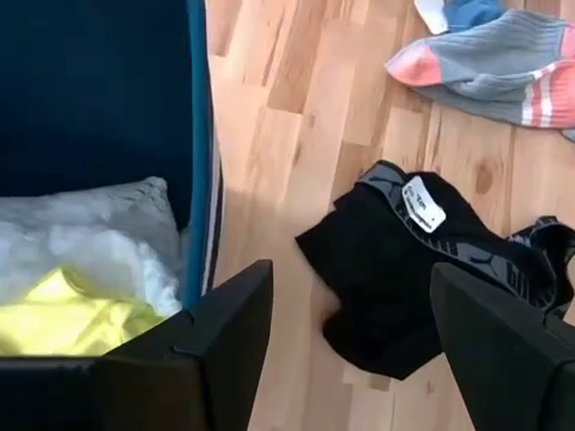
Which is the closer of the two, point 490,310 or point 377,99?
point 490,310
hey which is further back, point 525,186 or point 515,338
point 525,186
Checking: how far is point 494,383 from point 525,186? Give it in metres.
roughly 0.399 m
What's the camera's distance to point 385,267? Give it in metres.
roughly 0.343 m
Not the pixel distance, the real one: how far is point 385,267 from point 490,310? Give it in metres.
roughly 0.276 m
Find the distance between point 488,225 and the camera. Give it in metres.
roughly 0.389 m
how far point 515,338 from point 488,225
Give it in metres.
roughly 0.366 m
